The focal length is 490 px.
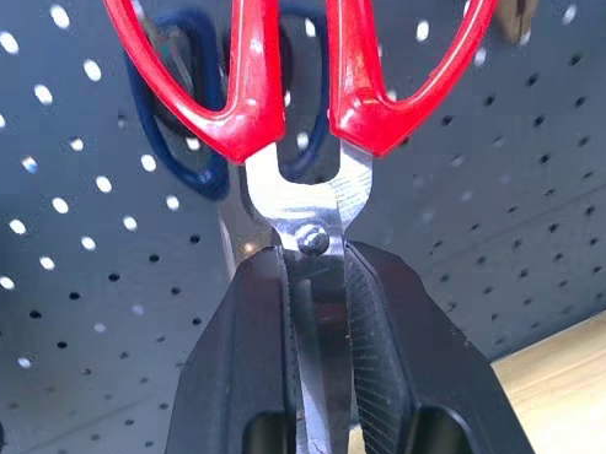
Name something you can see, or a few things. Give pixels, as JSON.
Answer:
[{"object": "dark-blue-handled scissors", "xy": [183, 128]}]

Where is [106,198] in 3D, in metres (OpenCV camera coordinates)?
(-0.090, -0.013, 0.216)

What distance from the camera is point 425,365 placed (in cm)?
6.6

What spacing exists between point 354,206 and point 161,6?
0.435 ft

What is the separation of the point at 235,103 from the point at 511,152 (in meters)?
0.202

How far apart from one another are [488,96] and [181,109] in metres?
0.185

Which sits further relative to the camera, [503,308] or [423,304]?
[503,308]

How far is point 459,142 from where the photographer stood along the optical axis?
24.2 cm

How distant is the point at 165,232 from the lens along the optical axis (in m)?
0.232

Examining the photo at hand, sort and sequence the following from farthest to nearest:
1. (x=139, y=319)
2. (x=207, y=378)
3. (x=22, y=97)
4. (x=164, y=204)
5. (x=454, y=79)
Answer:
1. (x=139, y=319)
2. (x=164, y=204)
3. (x=22, y=97)
4. (x=454, y=79)
5. (x=207, y=378)

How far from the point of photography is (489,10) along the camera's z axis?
0.302 feet

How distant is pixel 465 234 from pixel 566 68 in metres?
0.096

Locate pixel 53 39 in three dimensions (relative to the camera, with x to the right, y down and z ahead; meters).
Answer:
(-0.097, -0.073, 0.180)

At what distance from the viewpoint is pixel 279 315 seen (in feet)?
0.240

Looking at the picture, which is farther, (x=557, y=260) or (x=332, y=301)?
(x=557, y=260)

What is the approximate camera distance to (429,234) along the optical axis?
26.7 cm

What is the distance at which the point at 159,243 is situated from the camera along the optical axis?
23.4 centimetres

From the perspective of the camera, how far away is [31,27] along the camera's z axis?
177 mm
